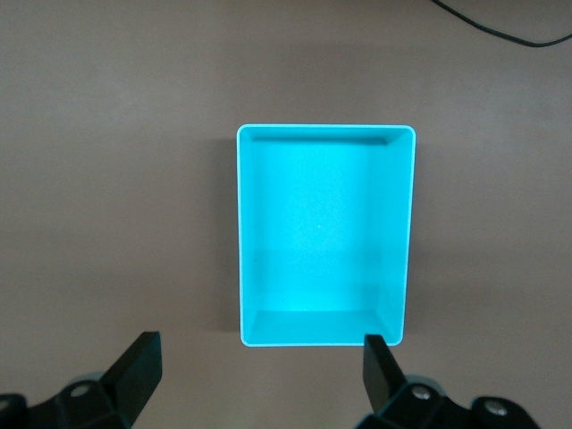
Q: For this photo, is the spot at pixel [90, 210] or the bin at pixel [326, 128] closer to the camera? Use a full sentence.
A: Of the spot at pixel [90, 210] and the bin at pixel [326, 128], the lower depth value goes to the bin at pixel [326, 128].
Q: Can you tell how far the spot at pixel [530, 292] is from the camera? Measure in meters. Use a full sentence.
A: The spot at pixel [530, 292] appears at a camera distance of 0.603 m.
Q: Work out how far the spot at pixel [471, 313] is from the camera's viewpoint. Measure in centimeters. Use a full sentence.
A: Measured from the camera, the spot at pixel [471, 313] is 60.8 cm away.
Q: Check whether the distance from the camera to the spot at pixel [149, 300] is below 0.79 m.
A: yes
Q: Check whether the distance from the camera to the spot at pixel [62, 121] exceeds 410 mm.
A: yes
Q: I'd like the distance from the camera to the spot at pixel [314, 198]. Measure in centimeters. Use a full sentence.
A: The depth of the spot at pixel [314, 198] is 57.0 cm.
